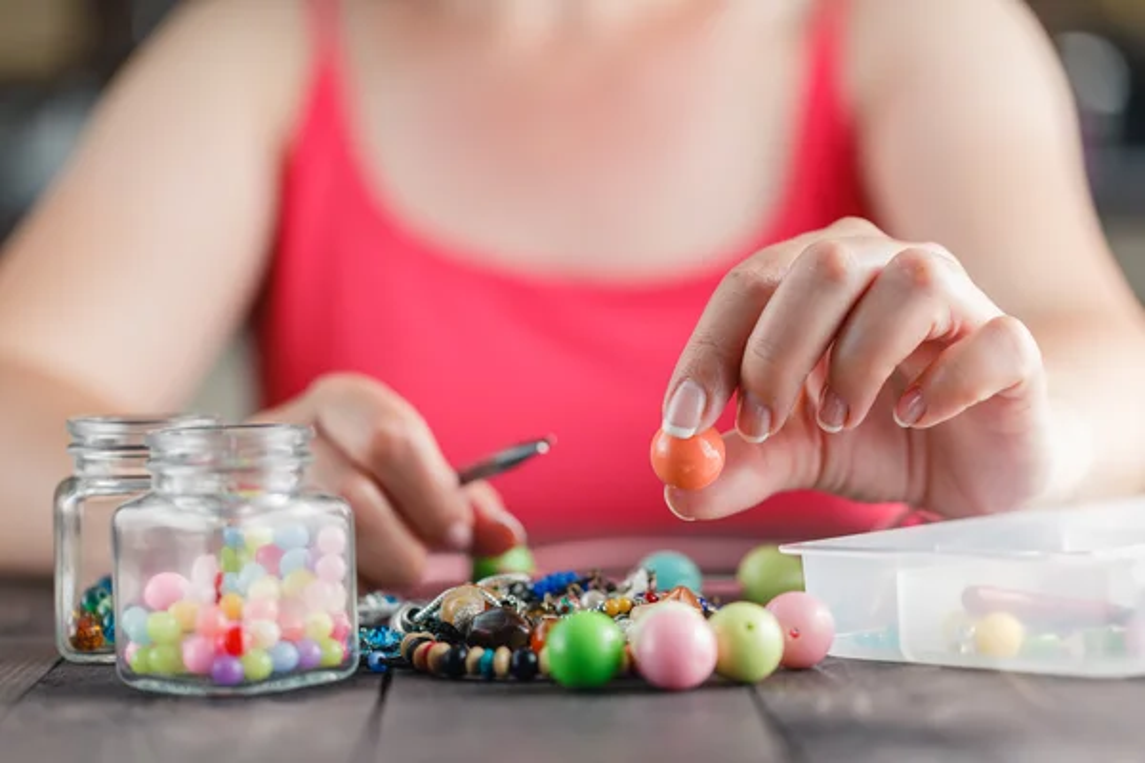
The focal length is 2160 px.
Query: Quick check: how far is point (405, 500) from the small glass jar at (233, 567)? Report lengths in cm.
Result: 15.1 cm
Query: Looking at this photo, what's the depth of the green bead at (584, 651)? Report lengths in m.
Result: 0.508 m
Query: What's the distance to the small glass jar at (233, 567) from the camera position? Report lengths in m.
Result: 0.522 m
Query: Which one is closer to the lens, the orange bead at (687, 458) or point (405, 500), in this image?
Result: the orange bead at (687, 458)
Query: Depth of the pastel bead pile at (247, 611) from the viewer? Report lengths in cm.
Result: 51.6 cm
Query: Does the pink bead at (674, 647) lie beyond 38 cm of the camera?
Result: yes
